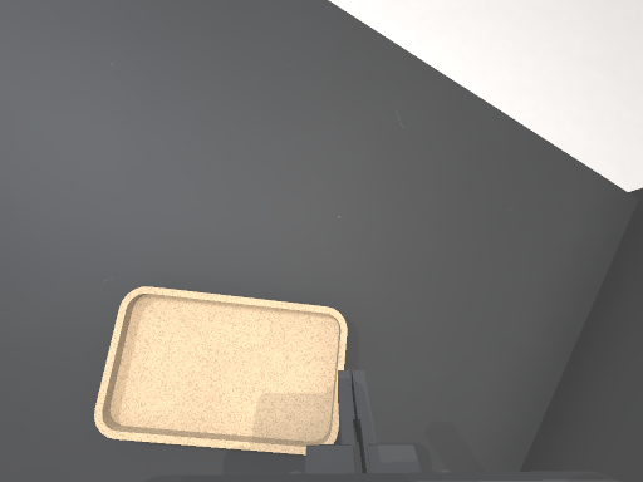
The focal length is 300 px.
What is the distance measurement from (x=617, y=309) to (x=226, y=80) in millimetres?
304

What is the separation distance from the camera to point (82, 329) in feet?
0.582

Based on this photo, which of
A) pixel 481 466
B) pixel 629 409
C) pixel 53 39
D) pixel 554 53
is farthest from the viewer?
pixel 554 53

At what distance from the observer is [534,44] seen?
4.645 ft

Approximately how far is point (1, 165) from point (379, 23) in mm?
1581

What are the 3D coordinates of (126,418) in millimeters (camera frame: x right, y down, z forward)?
(-110, 100, 168)

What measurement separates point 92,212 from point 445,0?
182.5cm

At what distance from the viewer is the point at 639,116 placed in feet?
4.553

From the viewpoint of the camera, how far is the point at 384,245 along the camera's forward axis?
7.99 inches

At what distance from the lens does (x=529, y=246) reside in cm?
21.2

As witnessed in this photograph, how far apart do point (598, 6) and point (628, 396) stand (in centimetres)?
220.9

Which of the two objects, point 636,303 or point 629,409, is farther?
point 636,303

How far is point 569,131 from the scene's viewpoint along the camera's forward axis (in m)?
1.339

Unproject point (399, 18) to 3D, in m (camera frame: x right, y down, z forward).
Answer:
(0.363, -1.032, 1.379)

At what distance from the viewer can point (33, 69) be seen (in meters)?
0.206

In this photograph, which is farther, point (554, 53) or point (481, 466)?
point (554, 53)

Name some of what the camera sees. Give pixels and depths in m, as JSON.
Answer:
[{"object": "tray", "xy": [222, 372], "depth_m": 0.177}]

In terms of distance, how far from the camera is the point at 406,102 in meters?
0.226
